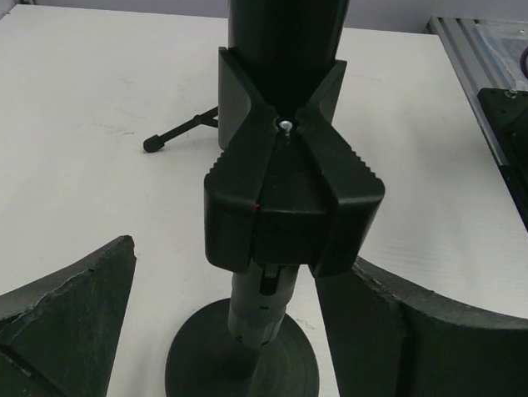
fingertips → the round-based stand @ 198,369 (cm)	14.6
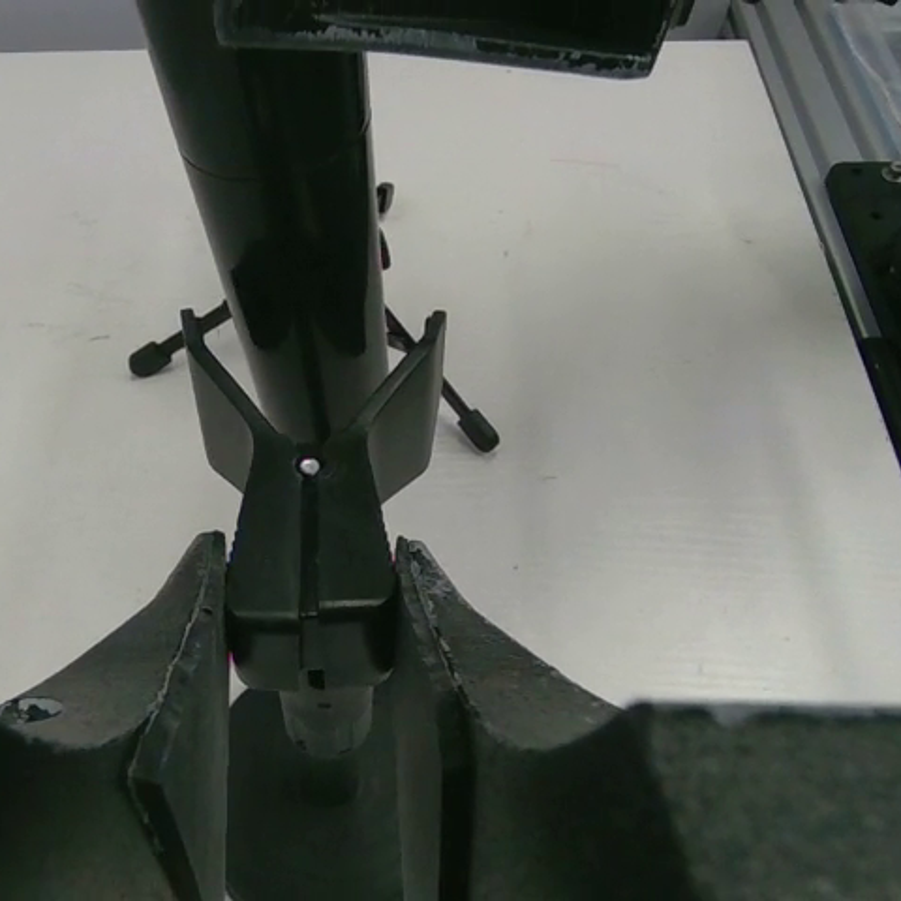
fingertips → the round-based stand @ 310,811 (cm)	19.9
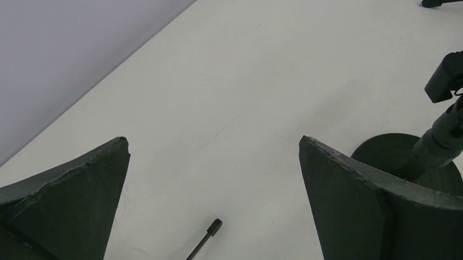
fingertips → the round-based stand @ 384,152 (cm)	26.2
